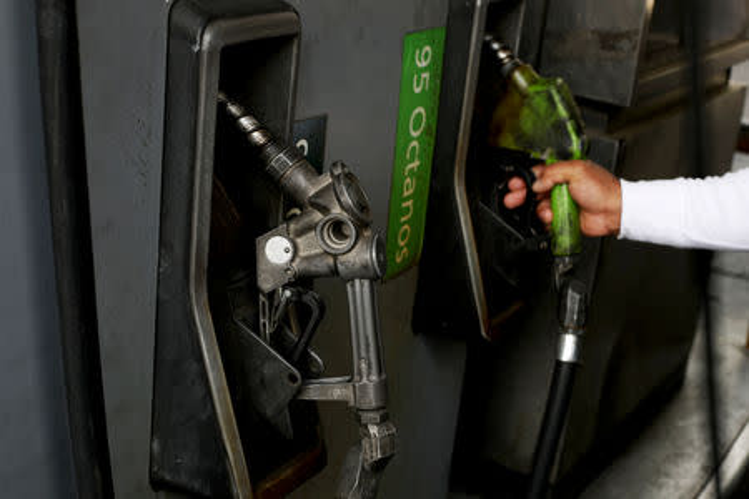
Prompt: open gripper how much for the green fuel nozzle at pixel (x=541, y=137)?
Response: 0.3 feet

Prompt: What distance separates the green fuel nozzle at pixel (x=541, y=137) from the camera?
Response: 5.2 feet

